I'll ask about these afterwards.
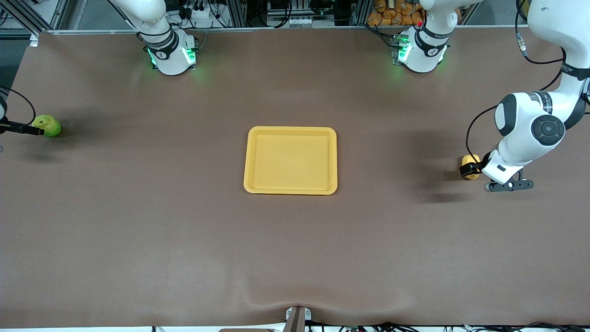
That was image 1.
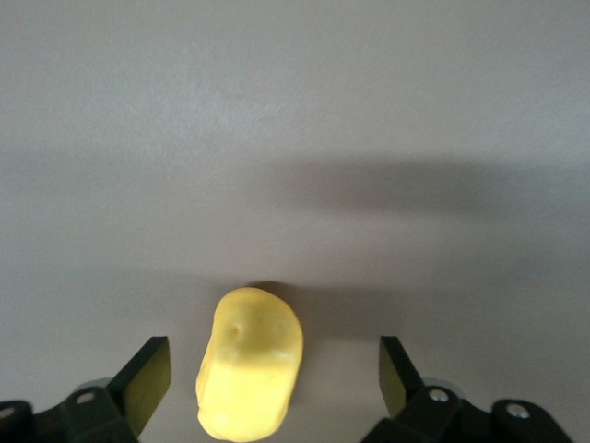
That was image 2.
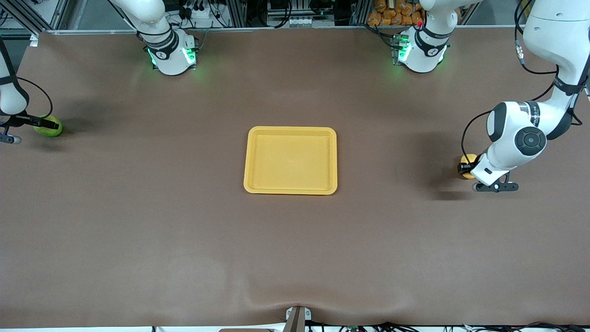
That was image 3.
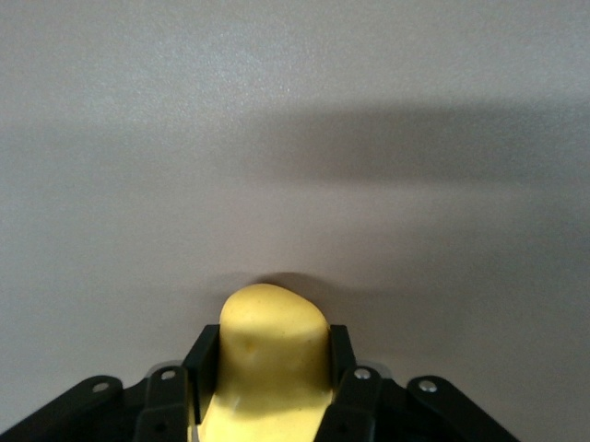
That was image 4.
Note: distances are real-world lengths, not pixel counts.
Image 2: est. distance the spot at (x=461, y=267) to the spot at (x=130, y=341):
0.218m
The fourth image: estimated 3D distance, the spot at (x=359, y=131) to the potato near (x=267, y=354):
0.094m
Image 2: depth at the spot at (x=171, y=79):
0.200m
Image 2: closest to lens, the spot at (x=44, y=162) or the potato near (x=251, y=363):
the potato near (x=251, y=363)
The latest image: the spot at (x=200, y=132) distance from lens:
0.150m
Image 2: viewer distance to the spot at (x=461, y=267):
0.206m
